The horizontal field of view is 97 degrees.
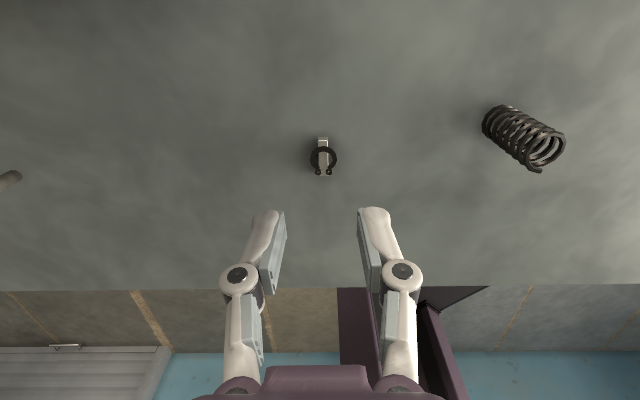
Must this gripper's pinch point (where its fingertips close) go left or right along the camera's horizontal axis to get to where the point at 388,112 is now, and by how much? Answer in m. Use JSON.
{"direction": "right", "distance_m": 0.039}

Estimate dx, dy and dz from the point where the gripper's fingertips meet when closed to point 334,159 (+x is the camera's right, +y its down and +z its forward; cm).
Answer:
(0.8, -4.0, 5.3)

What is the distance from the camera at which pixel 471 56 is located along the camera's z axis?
147 millimetres

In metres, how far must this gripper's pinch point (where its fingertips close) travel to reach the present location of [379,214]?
0.026

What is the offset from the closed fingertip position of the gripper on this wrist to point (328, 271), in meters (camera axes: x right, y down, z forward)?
(0.007, 0.044, 0.119)

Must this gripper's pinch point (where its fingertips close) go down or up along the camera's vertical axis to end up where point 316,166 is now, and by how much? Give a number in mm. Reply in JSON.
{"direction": "up", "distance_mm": 37}

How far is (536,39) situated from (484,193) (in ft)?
0.301

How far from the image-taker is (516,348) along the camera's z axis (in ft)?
5.638

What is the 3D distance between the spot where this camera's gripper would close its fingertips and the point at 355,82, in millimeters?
89

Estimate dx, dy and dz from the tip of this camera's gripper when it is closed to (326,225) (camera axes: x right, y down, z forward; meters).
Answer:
(0.004, 0.003, 0.091)

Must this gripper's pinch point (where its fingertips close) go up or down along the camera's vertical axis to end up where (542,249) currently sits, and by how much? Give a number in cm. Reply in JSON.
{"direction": "down", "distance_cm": 2.3}

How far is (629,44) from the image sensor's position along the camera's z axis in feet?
0.469

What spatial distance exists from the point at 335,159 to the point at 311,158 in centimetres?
1.5

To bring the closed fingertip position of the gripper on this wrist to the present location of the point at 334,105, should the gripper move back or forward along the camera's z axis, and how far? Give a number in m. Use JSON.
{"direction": "forward", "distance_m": 0.042}

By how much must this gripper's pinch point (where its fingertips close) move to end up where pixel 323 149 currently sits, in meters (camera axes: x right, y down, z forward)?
(0.002, -0.046, 0.050)

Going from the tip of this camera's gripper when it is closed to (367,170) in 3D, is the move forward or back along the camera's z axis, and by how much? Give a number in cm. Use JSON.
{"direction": "forward", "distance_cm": 6.5}

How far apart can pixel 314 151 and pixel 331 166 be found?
14 mm

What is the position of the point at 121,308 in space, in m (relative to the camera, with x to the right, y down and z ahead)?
(-1.079, 0.590, 1.540)

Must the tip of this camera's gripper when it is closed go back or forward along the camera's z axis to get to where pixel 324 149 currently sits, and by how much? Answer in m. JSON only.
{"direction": "forward", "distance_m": 0.050}

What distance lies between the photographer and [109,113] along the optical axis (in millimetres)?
166
